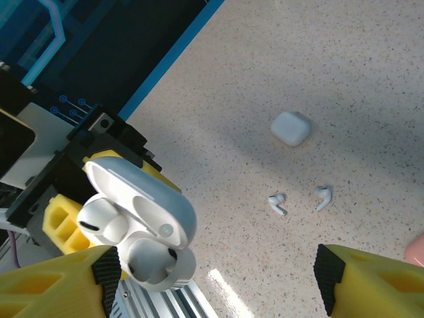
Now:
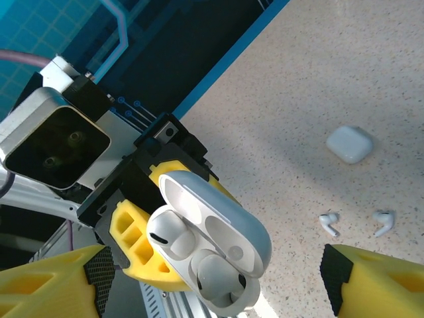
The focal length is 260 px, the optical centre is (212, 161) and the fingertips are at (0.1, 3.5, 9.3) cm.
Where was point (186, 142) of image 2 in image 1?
[124, 132]
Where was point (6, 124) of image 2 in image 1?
out of view
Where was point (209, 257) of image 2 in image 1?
[139, 239]
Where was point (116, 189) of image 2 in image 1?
[48, 186]
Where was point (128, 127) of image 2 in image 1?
[60, 121]
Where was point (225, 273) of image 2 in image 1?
[155, 251]
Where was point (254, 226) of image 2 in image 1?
[177, 201]
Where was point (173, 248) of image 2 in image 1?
[105, 234]
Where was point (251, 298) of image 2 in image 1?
[182, 271]
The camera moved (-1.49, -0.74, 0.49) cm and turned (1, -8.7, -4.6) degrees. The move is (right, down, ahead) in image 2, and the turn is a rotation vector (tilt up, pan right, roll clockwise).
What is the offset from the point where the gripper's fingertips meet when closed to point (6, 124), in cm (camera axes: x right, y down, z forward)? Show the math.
In image 1: out of view, so can't triangulate
Depth by eye: about 12.4 cm
Right of the camera: about -10.0 cm
Down from the camera: about -1.8 cm
Offset = (right, down, depth) - fingertips = (-10.0, -1.8, 12.4) - (0.1, 3.5, 9.3) = (-10.1, -5.3, 3.1) cm
Between the fingers? no
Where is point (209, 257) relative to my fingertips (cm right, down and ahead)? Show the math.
In image 1: (139, 239)
Lens distortion: small
With the camera's turn undone = (139, 239) rotated by (-1, 8.7, 4.6) degrees = (174, 237)
Disparity in x = 174 - 209 = -35 px
Pixels from centre = 174 - 212 = -38 px
Depth = (focal length * move right - pixels from centre * move ahead) / disparity = (260 * (-1.49) - (-38) * 0.49) / (-35) = (-387.4 - (-18.62)) / (-35) = -368.78 / (-35) = 10.5 cm
Right of the camera = (x - centre x) * depth / focal length = (209 - 212) * 10.5 / 260 = -0.1 cm
Down from the camera = (y - centre y) * depth / focal length = (257 - 161) * 10.5 / 260 = 3.9 cm
Offset = (right, down, depth) - fingertips = (-0.1, 3.9, 10.5) - (0.1, 3.5, 9.3) = (-0.2, 0.4, 1.2) cm
Between the fingers? maybe
